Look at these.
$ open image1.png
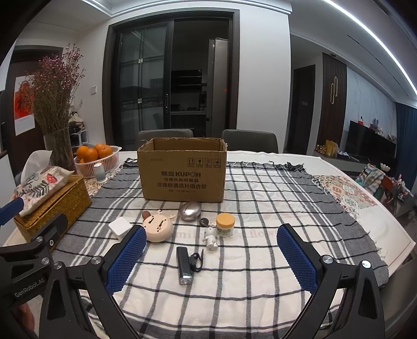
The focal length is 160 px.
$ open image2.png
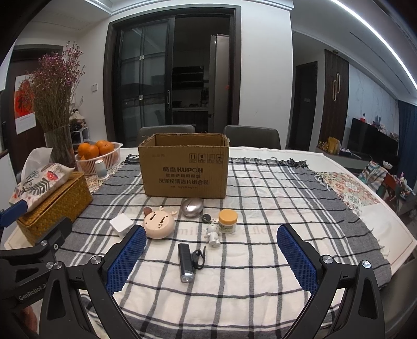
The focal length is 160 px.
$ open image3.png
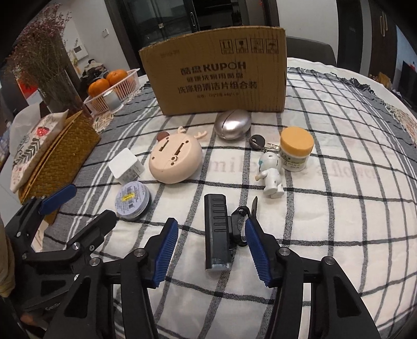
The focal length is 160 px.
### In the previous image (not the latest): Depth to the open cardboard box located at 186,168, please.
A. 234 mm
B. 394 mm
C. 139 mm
B.

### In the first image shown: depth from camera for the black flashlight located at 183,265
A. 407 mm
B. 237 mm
B.

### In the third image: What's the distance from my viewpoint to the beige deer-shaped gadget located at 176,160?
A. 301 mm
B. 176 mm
B.

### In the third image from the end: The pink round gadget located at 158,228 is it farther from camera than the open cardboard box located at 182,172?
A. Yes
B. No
B.

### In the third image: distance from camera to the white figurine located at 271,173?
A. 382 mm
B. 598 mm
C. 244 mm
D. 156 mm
D.

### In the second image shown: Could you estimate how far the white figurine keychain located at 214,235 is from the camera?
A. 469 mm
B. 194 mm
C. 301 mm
C.

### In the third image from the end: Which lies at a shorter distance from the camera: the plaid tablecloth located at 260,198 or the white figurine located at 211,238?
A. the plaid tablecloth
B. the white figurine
B.

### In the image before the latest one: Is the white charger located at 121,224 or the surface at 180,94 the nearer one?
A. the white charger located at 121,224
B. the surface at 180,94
A.

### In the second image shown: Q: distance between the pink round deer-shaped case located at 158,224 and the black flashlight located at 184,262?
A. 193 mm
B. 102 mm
B.

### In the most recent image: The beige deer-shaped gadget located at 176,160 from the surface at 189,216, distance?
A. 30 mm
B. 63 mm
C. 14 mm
B.

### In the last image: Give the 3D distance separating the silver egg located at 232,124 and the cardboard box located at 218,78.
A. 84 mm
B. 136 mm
A.

